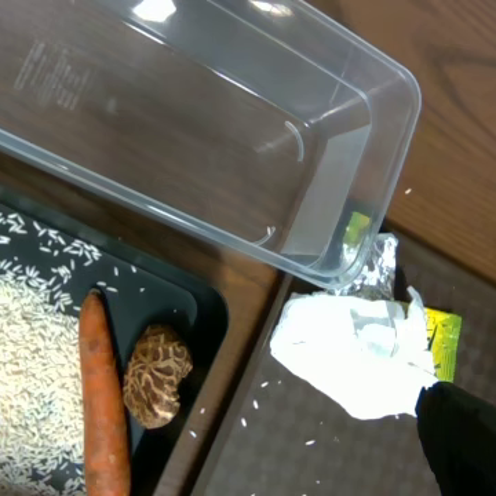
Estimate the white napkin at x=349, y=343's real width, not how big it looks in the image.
Looks like 10.7 cm.
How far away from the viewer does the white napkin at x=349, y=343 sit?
It's roughly 30.9 cm from the lens.
